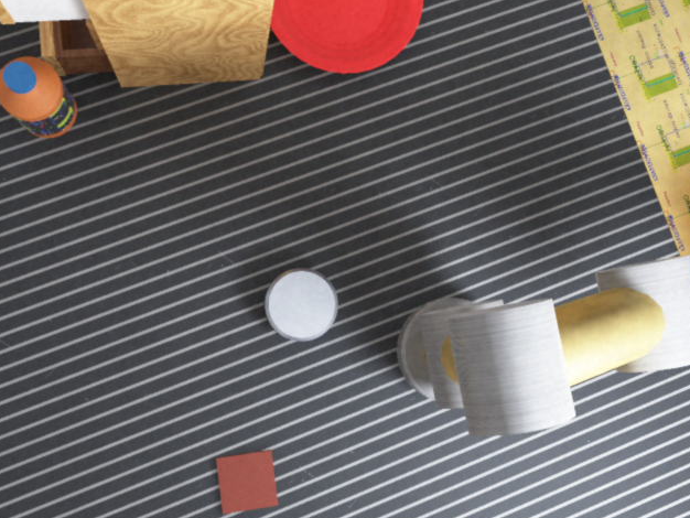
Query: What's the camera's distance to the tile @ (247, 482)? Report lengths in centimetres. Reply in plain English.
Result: The estimated depth of the tile @ (247, 482) from the camera is 102.3 cm.
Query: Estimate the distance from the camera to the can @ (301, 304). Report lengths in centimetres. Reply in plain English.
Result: In camera coordinates, the can @ (301, 304) has a depth of 101.6 cm.
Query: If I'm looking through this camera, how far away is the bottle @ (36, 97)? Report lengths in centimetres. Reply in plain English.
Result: Relative to the camera, the bottle @ (36, 97) sits at a depth of 90.8 cm.
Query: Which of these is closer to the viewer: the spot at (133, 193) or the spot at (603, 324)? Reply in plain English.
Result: Of the spot at (133, 193) and the spot at (603, 324), the camera is closer to the spot at (603, 324).
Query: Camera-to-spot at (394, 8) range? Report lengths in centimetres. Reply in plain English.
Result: The distance from the camera to the spot at (394, 8) is 108.3 cm.
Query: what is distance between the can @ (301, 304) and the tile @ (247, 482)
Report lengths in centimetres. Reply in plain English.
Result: Measured in 3D, the distance from the can @ (301, 304) to the tile @ (247, 482) is 21.7 cm.
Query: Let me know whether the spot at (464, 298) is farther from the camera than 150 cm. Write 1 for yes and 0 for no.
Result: 0
